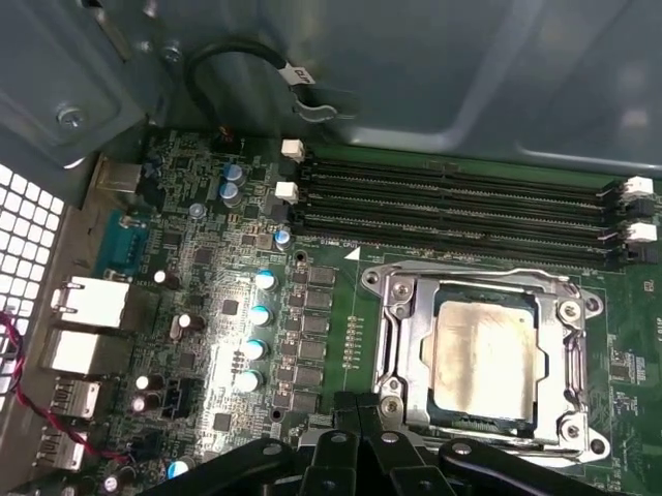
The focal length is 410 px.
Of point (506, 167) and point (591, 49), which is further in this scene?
point (506, 167)

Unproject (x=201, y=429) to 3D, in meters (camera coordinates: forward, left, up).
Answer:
(0.163, 0.051, -0.071)

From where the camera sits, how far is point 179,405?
0.514 feet

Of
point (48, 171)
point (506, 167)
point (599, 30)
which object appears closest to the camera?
point (599, 30)

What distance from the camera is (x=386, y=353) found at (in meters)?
0.166

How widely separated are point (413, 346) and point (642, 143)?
12.7cm

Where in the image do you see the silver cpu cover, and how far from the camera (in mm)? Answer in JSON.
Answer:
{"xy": [409, 347], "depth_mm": 165}

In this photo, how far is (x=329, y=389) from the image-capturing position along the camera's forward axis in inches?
6.55

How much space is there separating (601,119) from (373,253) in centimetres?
10.3

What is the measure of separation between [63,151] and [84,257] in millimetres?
45

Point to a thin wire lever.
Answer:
[476,272]

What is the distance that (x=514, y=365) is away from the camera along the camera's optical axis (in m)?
0.160

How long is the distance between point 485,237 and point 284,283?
0.297 ft

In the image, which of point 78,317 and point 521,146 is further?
point 521,146

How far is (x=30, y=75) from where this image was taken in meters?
0.108

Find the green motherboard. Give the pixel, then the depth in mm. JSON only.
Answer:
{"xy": [207, 341], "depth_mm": 172}

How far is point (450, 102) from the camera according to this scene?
162mm

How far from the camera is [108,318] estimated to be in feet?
0.481

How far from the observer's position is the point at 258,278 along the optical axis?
0.561 feet

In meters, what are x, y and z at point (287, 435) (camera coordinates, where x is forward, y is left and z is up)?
(0.163, 0.017, -0.073)

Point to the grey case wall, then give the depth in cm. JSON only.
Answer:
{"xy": [465, 73], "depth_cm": 14.5}
